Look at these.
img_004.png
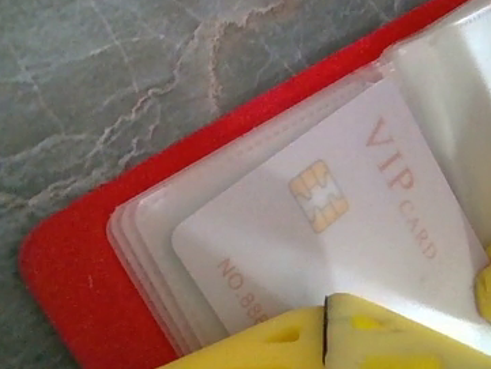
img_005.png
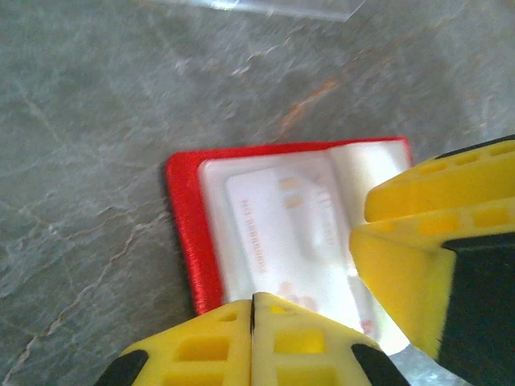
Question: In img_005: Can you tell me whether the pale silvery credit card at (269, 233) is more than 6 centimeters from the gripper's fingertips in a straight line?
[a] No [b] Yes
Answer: a

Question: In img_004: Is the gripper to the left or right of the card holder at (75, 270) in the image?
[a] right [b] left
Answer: a

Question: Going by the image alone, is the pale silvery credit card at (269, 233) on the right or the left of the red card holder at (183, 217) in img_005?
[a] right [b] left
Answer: a

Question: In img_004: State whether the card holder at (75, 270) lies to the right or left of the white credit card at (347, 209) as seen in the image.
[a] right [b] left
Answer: b

